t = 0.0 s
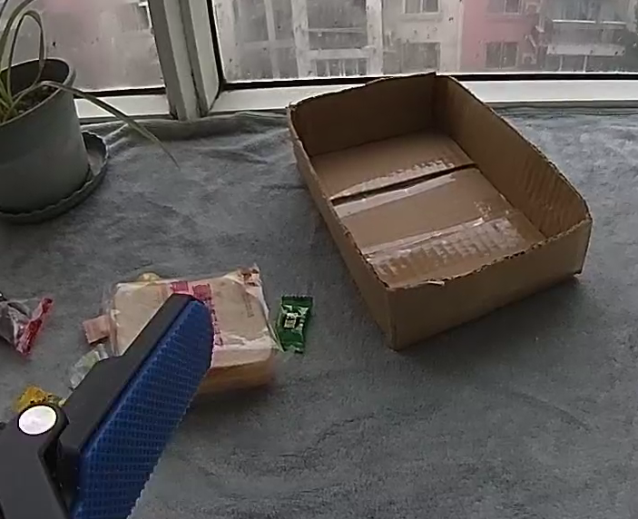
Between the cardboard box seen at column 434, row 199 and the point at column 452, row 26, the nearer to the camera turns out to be the cardboard box seen at column 434, row 199.
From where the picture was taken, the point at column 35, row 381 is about 0.39 metres away.
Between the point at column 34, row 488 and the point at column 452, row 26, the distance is 0.61 metres.
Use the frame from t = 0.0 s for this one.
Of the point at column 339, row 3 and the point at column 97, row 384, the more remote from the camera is the point at column 339, row 3.
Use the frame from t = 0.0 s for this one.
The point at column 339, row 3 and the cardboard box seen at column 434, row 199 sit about 0.25 metres from each other.
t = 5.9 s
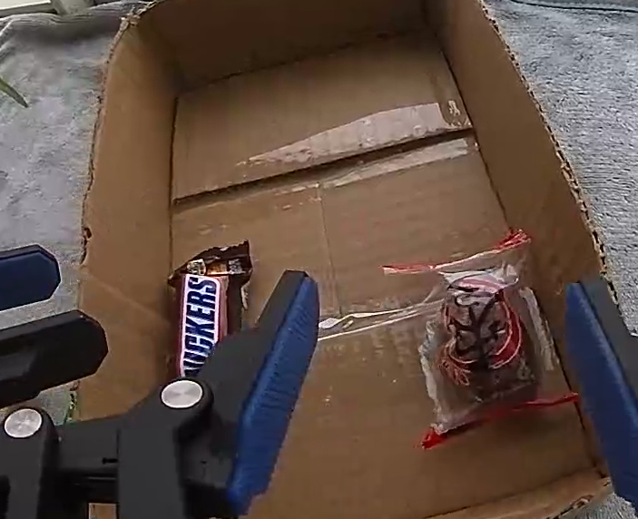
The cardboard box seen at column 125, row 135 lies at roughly 0.25 metres from the camera.
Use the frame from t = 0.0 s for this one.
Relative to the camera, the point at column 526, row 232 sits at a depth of 0.44 metres.
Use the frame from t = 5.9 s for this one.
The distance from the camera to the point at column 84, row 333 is 0.14 metres.
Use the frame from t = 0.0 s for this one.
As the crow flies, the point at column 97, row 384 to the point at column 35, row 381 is 0.36 metres.
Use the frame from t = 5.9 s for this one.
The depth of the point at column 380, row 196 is 0.25 metres.
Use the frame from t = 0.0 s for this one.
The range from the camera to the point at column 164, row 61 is 0.57 metres.
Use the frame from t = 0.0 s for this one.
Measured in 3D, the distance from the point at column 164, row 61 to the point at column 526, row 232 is 0.41 metres.
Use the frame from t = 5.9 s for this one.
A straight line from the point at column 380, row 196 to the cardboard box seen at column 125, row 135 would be 0.12 metres long.
